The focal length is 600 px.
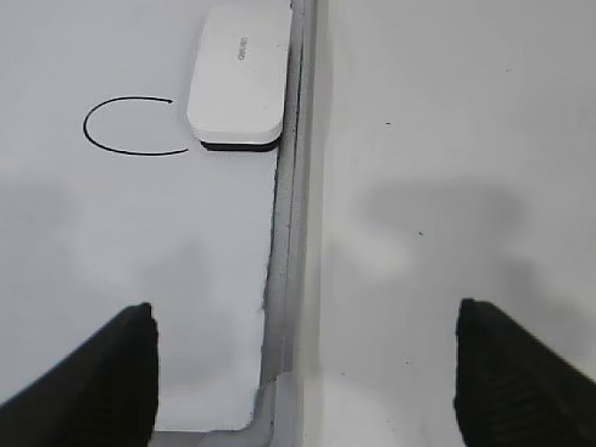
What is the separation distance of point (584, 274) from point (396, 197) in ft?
0.384

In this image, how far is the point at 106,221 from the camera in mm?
360

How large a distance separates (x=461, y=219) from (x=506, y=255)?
3.4 centimetres

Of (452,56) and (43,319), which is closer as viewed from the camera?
(43,319)

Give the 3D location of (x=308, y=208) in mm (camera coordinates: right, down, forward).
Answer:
(7, -9, 373)

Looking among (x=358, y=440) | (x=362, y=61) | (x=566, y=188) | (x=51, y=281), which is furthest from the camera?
(x=362, y=61)

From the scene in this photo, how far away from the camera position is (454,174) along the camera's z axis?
1.269ft

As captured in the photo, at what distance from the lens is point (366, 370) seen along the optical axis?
313 mm

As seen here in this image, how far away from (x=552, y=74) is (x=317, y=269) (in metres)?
0.241

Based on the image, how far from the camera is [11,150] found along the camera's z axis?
0.395 m

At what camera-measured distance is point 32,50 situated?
45.3cm

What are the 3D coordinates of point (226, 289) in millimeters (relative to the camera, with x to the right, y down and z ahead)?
(-39, 36, 330)

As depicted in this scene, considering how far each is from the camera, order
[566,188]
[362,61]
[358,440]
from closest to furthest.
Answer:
[358,440]
[566,188]
[362,61]

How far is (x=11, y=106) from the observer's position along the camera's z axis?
1.374ft

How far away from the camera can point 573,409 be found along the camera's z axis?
0.079 m

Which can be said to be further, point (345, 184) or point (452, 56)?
point (452, 56)

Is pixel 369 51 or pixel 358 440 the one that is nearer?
pixel 358 440

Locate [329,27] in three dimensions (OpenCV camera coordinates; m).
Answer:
(0.025, -0.156, 0.473)

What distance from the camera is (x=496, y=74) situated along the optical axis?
44.0 cm

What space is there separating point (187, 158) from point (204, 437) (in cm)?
18.0

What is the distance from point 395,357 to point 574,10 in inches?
13.40

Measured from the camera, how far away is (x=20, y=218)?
363 mm

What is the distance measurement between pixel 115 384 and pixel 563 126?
389 millimetres
